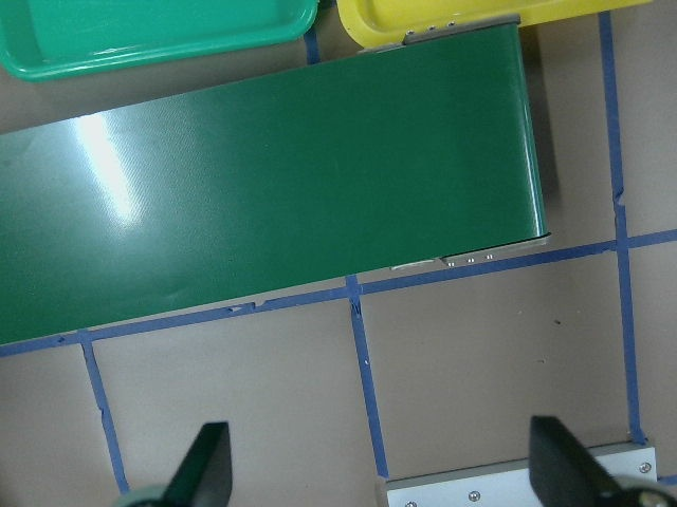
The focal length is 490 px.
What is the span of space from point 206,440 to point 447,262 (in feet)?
0.855

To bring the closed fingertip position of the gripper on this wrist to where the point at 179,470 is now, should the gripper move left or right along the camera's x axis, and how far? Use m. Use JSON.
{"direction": "left", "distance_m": 0.050}

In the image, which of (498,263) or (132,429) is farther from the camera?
(132,429)

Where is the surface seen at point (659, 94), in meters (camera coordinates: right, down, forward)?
(0.263, -0.132, 0.404)

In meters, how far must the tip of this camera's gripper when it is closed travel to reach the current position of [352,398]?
0.301

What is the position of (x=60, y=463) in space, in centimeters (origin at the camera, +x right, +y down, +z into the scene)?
(-26.5, 19.9, 46.3)

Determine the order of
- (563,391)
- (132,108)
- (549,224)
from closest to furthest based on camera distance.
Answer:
(132,108), (549,224), (563,391)

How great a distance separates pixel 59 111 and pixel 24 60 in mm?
44

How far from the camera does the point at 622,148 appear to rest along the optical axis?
0.412 meters

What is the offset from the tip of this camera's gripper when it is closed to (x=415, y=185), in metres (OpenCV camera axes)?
(0.041, -0.106, 0.186)

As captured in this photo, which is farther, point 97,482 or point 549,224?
point 97,482

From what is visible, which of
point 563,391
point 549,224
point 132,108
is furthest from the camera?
point 563,391

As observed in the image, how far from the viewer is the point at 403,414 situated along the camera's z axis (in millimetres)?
454

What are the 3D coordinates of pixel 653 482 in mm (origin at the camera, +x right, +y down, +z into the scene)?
(295, 216, 461)

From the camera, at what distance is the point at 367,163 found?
0.345 m

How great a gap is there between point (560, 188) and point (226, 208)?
276 mm

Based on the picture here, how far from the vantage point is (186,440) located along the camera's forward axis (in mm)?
459

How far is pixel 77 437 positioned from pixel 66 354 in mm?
83

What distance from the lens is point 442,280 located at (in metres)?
0.432

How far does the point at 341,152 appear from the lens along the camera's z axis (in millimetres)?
344

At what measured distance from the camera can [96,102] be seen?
16.01 inches

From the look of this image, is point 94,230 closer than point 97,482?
Yes

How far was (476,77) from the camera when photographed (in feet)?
1.099

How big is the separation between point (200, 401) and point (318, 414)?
109 millimetres

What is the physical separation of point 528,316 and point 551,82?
19.9 centimetres

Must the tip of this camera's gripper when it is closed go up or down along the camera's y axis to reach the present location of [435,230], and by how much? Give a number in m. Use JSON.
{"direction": "up", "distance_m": 0.074}

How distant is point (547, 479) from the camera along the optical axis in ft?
0.436
